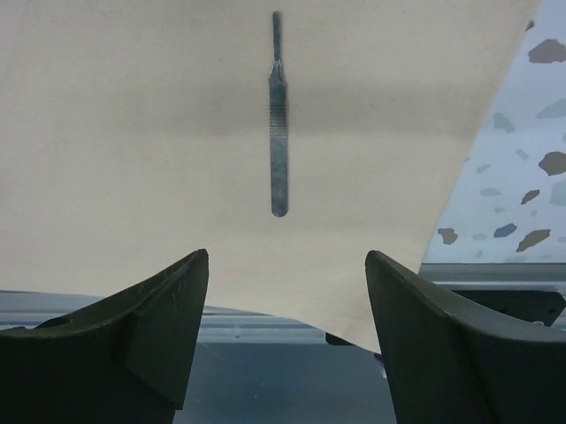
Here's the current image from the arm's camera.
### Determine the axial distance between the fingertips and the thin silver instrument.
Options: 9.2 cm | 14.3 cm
9.2 cm

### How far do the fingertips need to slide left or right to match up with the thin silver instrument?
left: 0.5 cm

